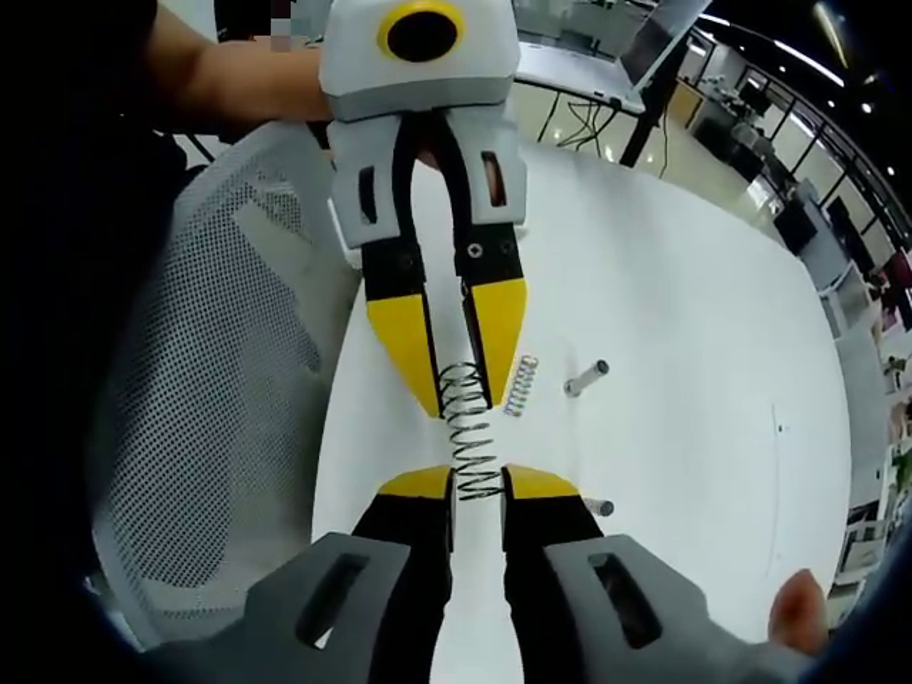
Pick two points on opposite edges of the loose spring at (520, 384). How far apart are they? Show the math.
True size ~ 5.4 cm
Endpoints: (511, 415), (530, 355)
Apparent size = sqrt((530 - 511)**2 + (415 - 355)**2) = 63 px
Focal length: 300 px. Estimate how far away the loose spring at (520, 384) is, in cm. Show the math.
Depth = focal length * true size / apparent size = 300 * 5.4 / 63 = 25.7 cm
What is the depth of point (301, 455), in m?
0.233
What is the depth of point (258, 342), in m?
0.197
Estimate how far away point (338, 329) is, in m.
0.298
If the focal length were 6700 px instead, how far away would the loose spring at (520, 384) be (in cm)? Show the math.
Depth = focal length * true size / apparent size = 6700 * 5.4 / 63 = 574.3 cm
